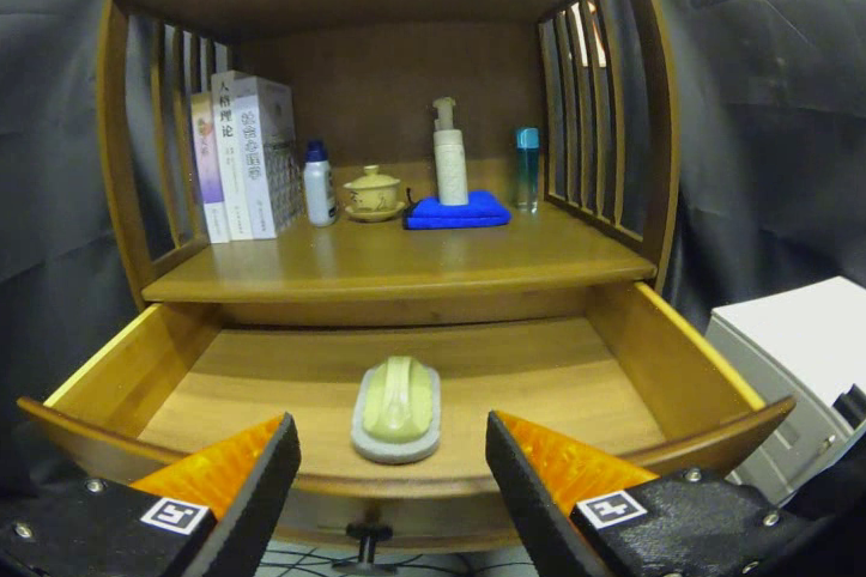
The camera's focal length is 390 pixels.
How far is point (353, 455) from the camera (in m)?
0.288
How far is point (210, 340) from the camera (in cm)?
46.0
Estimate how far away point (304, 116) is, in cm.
62.3
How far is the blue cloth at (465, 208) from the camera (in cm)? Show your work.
Actual span ≈ 12.9 cm
Edges: (409, 212), (503, 206)
Apparent span = √((503 − 409)² + (212 − 206)²) = 94 px
Distance from the camera = focal length × actual span / apparent span = 390 × 12.9 / 94 = 53.5 cm
